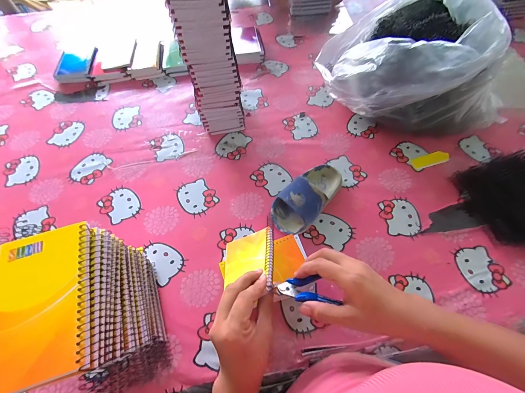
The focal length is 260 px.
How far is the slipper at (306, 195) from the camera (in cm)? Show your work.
Edges: (332, 166), (279, 230)
Actual span across the line of sight: about 16.2 cm
Span in pixels = sqrt((332 - 279)^2 + (230 - 166)^2) = 83 px
Distance = focal length * actual span / span in pixels = 260 * 16.2 / 83 = 50.7 cm
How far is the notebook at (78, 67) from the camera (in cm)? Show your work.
Edges: (55, 79), (97, 48)
Actual span across the line of sight: about 15.2 cm
Span in pixels = sqrt((97 - 55)^2 + (79 - 48)^2) = 52 px
Distance = focal length * actual span / span in pixels = 260 * 15.2 / 52 = 76.0 cm
